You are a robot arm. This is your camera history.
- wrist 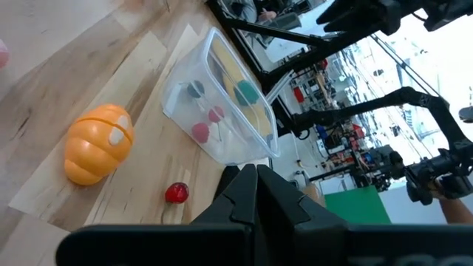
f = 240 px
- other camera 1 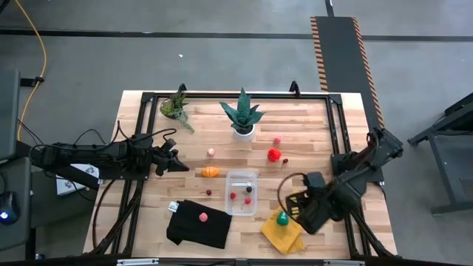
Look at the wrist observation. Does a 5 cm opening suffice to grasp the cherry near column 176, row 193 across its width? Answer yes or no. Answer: Yes.
